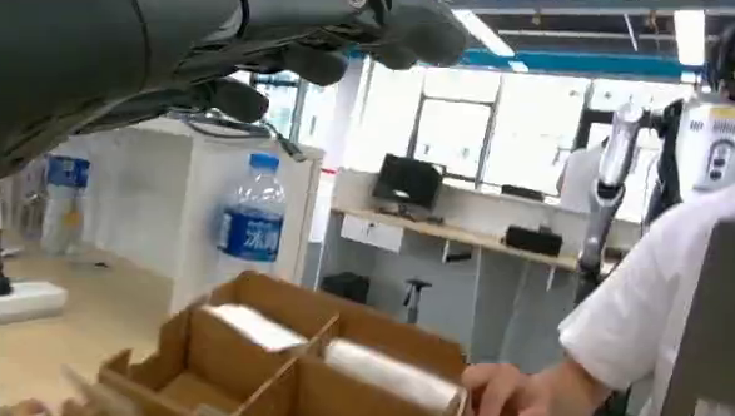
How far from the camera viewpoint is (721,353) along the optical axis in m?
0.327

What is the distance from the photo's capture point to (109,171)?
949 millimetres

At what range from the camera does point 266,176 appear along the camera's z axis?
0.565m

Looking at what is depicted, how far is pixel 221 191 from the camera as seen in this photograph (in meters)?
0.580

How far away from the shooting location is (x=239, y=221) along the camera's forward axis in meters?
0.555

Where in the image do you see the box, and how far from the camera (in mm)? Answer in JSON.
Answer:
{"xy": [301, 382], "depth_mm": 347}

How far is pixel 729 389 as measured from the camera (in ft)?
1.069

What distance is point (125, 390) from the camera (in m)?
0.315

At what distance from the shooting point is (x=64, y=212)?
88.5 cm
